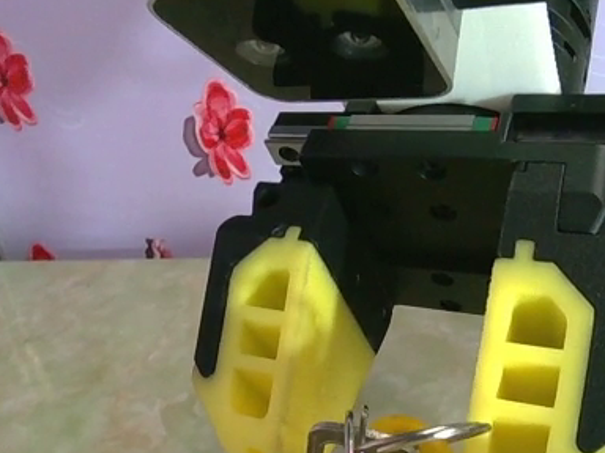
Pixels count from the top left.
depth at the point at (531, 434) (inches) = 4.3
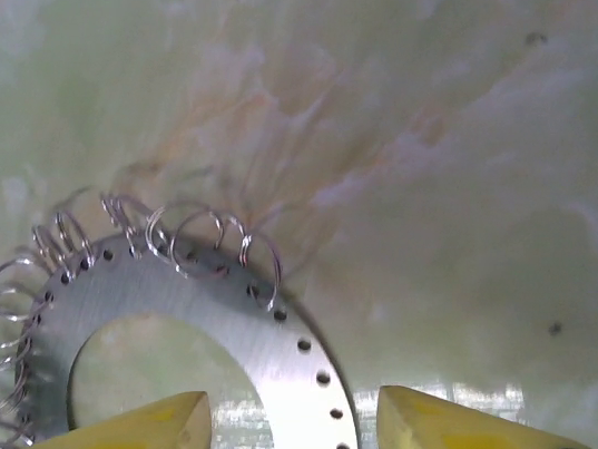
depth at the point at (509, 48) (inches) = 4.3
